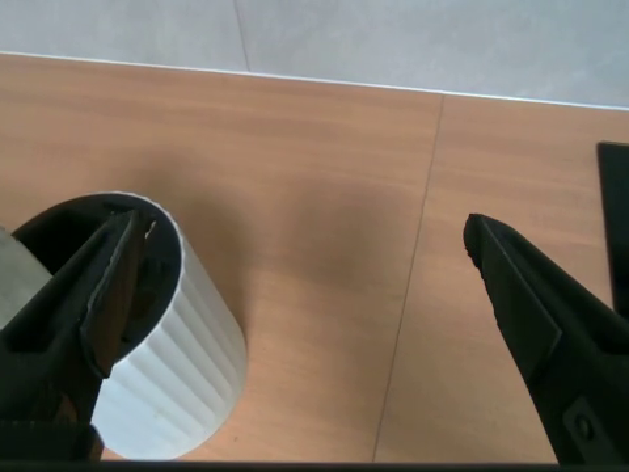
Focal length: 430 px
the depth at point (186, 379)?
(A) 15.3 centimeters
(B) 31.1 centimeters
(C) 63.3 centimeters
(B) 31.1 centimeters
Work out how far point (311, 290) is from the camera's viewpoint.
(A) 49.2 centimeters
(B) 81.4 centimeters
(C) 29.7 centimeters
(A) 49.2 centimeters
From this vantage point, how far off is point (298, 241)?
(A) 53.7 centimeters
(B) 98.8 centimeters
(A) 53.7 centimeters
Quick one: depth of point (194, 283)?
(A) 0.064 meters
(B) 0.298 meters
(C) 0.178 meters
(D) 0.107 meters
(B) 0.298 meters
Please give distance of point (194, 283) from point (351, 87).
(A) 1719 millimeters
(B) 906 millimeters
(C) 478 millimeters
(C) 478 millimeters
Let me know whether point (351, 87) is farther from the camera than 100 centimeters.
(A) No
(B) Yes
(A) No
